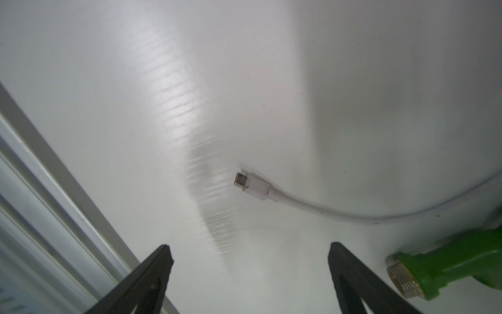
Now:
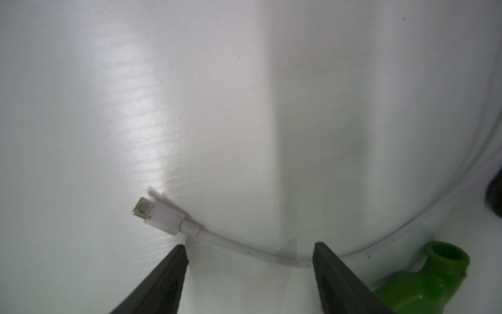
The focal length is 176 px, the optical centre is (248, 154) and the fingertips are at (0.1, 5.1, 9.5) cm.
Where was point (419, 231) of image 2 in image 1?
[497, 190]
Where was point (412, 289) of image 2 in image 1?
[487, 244]
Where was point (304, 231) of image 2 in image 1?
[371, 195]
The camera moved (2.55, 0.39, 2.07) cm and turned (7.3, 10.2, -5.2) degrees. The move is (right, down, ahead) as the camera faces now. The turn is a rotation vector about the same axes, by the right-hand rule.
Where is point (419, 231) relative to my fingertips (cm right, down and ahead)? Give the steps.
Match in image 1: (497, 190)
Lens distortion: small
With the camera's turn undone = (497, 190) rotated by (-7.3, -10.2, 5.2) degrees = (424, 223)
Shift in y = 223 - 231 = -8 px, too small to triangulate
Depth by eye ~ 12.8 cm
Right of the camera ~ 12.5 cm
Down from the camera ~ 5.3 cm
Offset = (right, down, depth) - fingertips = (12.5, 5.3, 12.8) - (0.1, 5.1, 9.5) = (12.4, 0.2, 3.3) cm
Between the fingers? no
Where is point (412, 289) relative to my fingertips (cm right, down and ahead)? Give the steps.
Match in image 1: (487, 244)
Lens distortion: small, but non-square pixels can throw off triangulation
Depth by eye ~ 12.0 cm
Right of the camera ~ 11.2 cm
Down from the camera ~ 8.6 cm
Offset = (right, down, depth) - fingertips = (11.2, 8.6, 12.0) - (0.1, 5.1, 9.5) = (11.1, 3.5, 2.5) cm
Between the fingers? no
